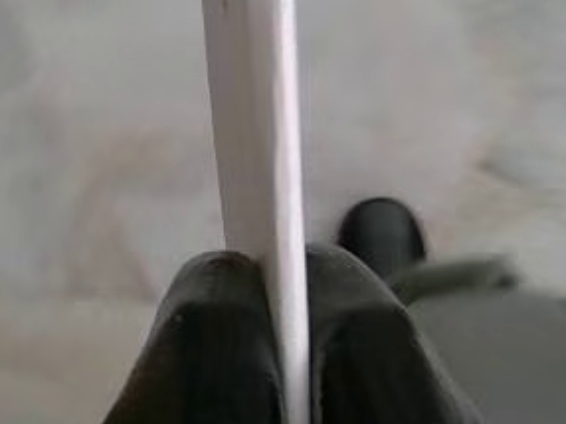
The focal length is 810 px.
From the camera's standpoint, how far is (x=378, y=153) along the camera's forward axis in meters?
0.62

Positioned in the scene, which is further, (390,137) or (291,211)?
(390,137)

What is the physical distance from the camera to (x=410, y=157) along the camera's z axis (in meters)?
0.62

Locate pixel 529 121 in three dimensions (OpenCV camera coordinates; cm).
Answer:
(18.2, -6.7, 62.0)

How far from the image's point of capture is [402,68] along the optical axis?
631 mm

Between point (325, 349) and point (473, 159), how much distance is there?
56.9cm

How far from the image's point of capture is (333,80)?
63.3cm

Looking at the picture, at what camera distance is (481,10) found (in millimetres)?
632

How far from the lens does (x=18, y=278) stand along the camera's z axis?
2.200 ft

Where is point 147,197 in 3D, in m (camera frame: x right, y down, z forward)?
(-0.111, -0.012, 0.651)

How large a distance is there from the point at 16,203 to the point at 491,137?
15.38 inches

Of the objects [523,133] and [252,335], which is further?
[523,133]

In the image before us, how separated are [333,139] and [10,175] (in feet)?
0.91

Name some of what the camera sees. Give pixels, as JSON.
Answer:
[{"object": "thin white card", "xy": [246, 22]}]

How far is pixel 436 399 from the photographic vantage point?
6.5cm

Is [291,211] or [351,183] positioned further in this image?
[351,183]

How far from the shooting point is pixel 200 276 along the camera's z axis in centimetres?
7.7

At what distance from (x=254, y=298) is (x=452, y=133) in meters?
0.57
